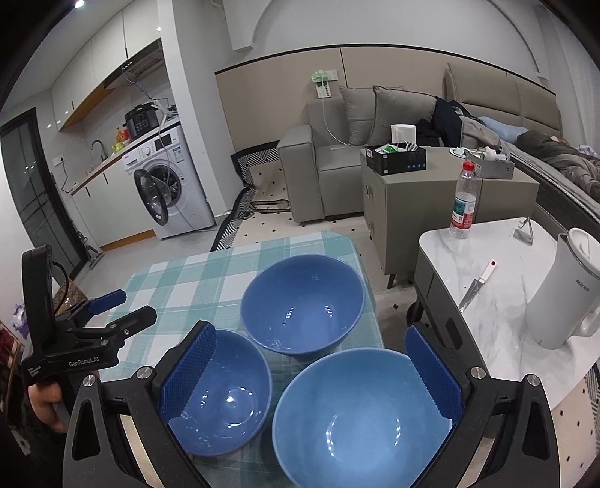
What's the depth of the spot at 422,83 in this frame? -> 1344 mm.
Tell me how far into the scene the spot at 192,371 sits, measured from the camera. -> 79 mm.
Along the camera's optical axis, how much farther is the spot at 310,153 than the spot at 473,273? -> 645 mm.
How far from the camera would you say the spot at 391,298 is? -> 912 mm.
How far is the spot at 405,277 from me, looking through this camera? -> 982 mm.
